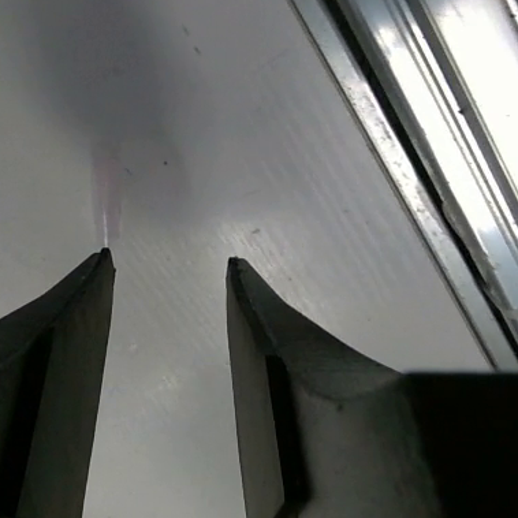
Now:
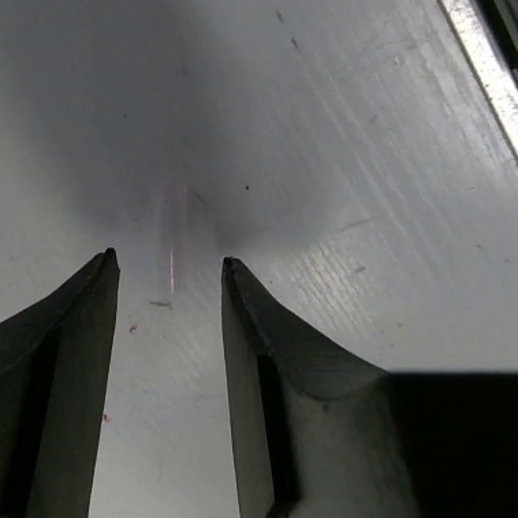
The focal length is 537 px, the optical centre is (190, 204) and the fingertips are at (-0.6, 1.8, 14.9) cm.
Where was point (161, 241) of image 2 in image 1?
[96, 208]
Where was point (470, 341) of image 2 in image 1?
[348, 293]
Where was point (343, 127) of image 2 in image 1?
[236, 116]
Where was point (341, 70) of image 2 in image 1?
[232, 71]
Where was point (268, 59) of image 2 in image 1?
[178, 62]
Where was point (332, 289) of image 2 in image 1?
[235, 248]
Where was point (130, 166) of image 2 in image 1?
[73, 145]
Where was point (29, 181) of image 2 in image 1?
out of view
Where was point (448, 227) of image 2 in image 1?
[324, 198]
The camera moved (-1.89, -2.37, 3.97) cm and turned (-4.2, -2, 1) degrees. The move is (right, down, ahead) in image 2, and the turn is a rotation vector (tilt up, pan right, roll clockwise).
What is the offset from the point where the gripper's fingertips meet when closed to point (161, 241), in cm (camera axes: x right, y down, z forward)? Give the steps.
In image 1: (96, 208)
Lens distortion: small
Corrected for the turn = (96, 208) rotated by (4.2, 2, -1) degrees = (115, 170)
Shift in y = 170 - 241 = -71 px
Pixels from centre = 170 - 204 = -34 px
Depth = (focal length * move down - pixels from centre * move ahead) / shift = (537 * (-2.37) - (-34) * 3.97) / (-71) = (-1272.69 - (-134.98)) / (-71) = -1137.71 / (-71) = 16.0 cm
Right of the camera = (x - centre x) * depth / focal length = (161 - 190) * 16.0 / 537 = -0.9 cm
Down from the camera = (y - centre y) * depth / focal length = (241 - 204) * 16.0 / 537 = 1.1 cm
Offset = (right, down, depth) - fingertips = (-0.9, 1.1, 16.0) - (-0.6, 1.8, 14.9) = (-0.3, -0.7, 1.1) cm
Is that point where the fingertips would close? maybe
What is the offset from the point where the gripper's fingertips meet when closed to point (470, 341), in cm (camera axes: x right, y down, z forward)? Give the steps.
In image 1: (348, 293)
Lens distortion: small
Corrected for the turn = (348, 293) rotated by (4.2, 2, -1) degrees = (368, 251)
Shift in x = 368 - 470 = -102 px
Pixels from centre = 368 - 190 = 178 px
Depth = (focal length * move right - pixels from centre * move ahead) / shift = (537 * (-1.89) - 178 * 3.97) / (-102) = (-1014.93 - 706.66) / (-102) = -1721.59 / (-102) = 16.9 cm
Right of the camera = (x - centre x) * depth / focal length = (470 - 190) * 16.9 / 537 = 8.8 cm
Down from the camera = (y - centre y) * depth / focal length = (341 - 204) * 16.9 / 537 = 4.3 cm
Offset = (right, down, depth) - fingertips = (8.8, 4.3, 16.9) - (-0.6, 1.8, 14.9) = (9.4, 2.5, 2.0) cm
Is that point where the fingertips would close? no
